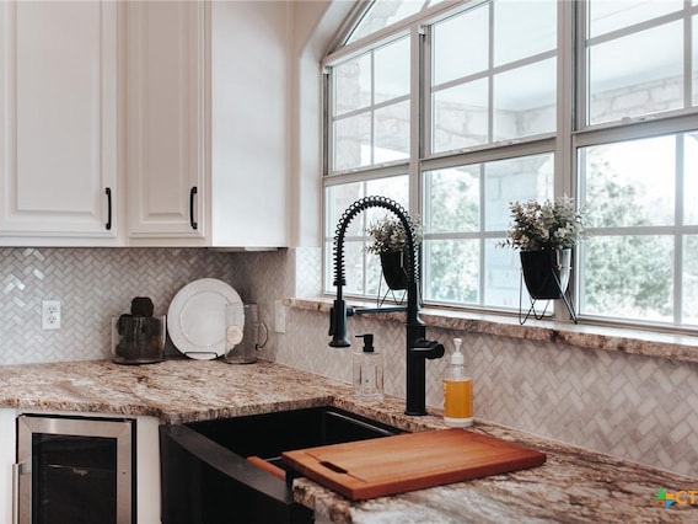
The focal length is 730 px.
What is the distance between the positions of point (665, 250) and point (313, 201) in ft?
5.00

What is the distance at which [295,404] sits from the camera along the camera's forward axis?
224 cm

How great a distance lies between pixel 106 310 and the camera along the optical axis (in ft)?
9.95

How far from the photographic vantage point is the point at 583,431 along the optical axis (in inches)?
66.1

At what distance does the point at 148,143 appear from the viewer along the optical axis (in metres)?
2.74

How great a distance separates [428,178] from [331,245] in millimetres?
655

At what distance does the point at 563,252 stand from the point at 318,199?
4.38 feet

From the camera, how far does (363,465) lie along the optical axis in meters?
1.48

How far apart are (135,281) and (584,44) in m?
2.05

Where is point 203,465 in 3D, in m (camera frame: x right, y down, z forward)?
(-0.35, 0.49, 1.79)

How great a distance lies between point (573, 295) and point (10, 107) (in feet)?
6.50

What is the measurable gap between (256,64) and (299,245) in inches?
27.5

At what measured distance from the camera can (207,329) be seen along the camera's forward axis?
3.04m

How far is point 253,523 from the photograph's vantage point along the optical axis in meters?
1.55

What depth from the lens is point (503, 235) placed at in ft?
6.68

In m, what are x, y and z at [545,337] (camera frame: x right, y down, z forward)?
(0.46, 0.18, 1.73)

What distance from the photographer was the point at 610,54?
175cm

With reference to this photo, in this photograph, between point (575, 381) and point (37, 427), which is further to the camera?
point (37, 427)

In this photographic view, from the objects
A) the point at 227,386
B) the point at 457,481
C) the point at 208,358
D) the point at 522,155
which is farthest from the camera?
the point at 208,358

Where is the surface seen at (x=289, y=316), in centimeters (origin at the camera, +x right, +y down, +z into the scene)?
(-23, 21, 287)

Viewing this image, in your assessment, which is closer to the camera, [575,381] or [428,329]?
[575,381]

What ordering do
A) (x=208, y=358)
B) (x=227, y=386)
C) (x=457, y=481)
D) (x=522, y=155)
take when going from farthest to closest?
1. (x=208, y=358)
2. (x=227, y=386)
3. (x=522, y=155)
4. (x=457, y=481)

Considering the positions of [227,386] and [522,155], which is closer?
[522,155]
